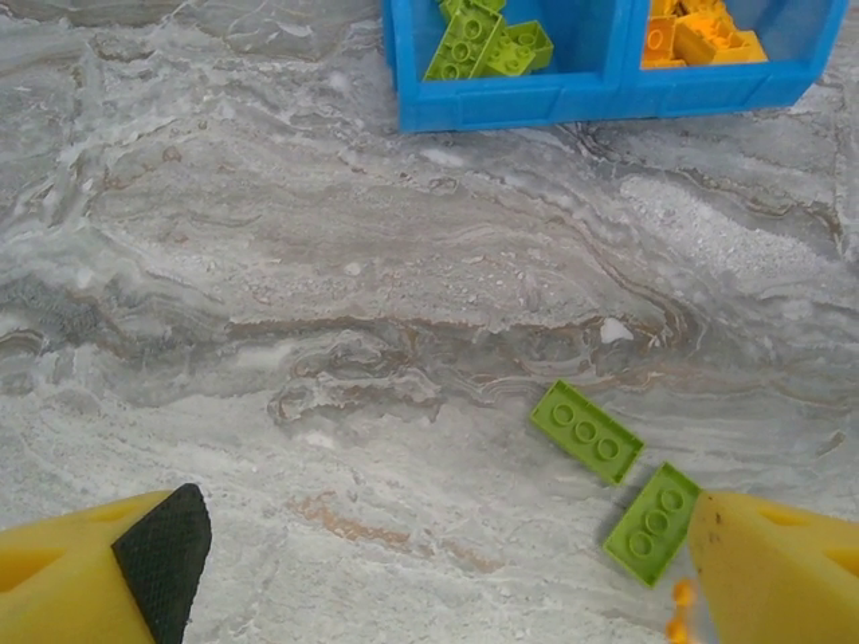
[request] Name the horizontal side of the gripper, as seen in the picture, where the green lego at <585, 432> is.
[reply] right
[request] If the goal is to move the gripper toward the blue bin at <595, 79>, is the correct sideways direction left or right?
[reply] right
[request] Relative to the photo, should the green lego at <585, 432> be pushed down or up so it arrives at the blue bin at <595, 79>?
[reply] up
